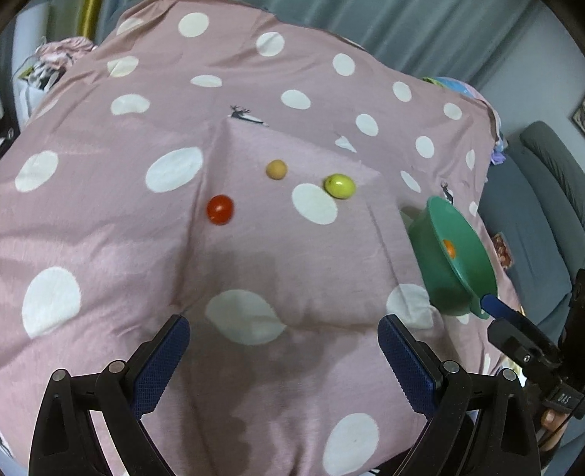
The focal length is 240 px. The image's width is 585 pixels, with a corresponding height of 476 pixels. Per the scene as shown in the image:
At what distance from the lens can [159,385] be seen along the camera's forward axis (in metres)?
0.068

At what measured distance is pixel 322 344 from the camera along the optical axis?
0.174 meters

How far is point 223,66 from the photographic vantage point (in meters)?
0.427

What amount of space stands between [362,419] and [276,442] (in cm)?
8.9

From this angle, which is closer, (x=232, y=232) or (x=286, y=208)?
(x=232, y=232)

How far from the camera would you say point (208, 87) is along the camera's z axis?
1.276ft

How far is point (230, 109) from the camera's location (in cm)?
36.6

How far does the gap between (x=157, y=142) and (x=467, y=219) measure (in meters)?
0.846

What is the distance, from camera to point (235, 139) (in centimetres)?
29.7

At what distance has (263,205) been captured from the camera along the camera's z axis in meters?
0.276

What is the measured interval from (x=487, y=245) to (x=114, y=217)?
0.938m

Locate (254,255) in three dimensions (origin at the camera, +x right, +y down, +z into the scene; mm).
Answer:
(-37, 17, 233)

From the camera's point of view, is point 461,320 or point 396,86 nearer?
point 461,320

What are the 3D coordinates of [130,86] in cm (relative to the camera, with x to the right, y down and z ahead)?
(-29.3, -28.5, 29.4)

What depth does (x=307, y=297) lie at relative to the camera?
0.758 feet

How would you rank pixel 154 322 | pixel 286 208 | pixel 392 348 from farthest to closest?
pixel 286 208 > pixel 154 322 > pixel 392 348

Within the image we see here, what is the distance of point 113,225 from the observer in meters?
0.168

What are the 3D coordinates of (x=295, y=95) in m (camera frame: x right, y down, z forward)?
(0.010, -0.332, 0.481)

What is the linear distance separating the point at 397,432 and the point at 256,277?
0.228 m

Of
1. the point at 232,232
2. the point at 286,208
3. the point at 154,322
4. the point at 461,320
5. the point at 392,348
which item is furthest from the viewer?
the point at 461,320

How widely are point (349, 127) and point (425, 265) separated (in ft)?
1.265

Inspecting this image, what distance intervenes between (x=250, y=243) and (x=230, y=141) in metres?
0.150

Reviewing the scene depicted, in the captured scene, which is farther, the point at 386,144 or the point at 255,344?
the point at 386,144
